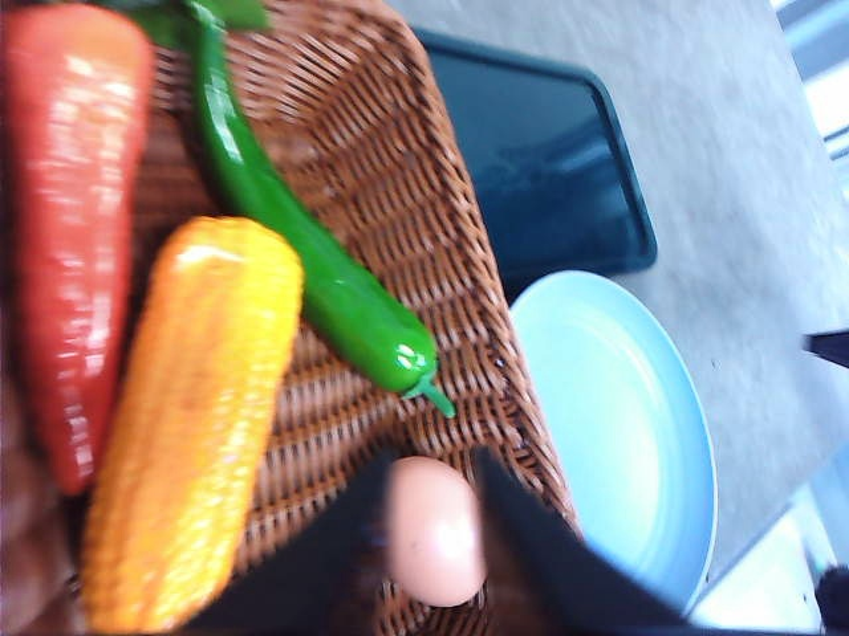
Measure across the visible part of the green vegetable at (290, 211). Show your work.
Physical size ≈ 14.6 cm
Endpoints: (191, 61), (411, 395)
Apparent size = √((411 - 191)² + (395 - 61)²) = 400 px
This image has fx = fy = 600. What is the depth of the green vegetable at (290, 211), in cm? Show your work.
Distance from the camera = focal length × physical size / apparent size = 600 × 14.6 / 400 = 21.9 cm
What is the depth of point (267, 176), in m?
0.230
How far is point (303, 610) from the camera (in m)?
0.076
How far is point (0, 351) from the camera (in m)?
0.175
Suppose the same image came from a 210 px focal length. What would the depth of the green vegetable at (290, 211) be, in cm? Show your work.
Distance from the camera = focal length × physical size / apparent size = 210 × 14.6 / 400 = 7.7 cm
